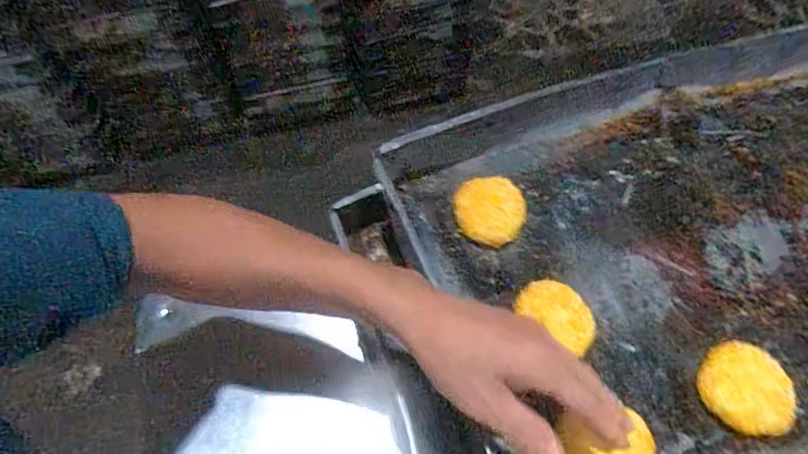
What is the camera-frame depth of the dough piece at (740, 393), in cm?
39.9
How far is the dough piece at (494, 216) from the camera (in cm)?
47.3
